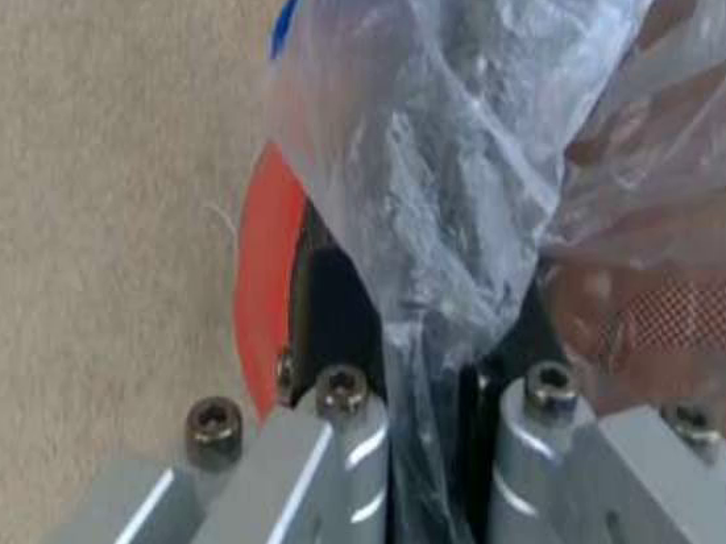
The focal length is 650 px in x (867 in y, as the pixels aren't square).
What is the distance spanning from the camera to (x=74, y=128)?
0.38 m

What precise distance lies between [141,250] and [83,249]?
0.03 meters

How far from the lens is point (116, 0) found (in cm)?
38.4

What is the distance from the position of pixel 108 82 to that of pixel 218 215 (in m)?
0.09

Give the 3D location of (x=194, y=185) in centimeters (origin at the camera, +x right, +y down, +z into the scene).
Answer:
(-10.5, -4.1, 39.8)

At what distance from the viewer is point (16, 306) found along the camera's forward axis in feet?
1.22

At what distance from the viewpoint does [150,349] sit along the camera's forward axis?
0.39 meters

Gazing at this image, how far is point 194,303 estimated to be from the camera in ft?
1.31

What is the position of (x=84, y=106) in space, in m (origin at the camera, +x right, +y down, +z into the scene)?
(-0.168, -0.075, 0.380)

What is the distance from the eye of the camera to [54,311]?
1.240 feet

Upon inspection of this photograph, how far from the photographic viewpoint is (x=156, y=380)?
0.39 m

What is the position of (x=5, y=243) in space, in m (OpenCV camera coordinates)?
(-0.210, -0.013, 0.370)

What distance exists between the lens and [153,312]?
15.47 inches

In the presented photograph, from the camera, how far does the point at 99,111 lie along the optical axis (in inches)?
15.05

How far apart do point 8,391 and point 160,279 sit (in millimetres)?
99
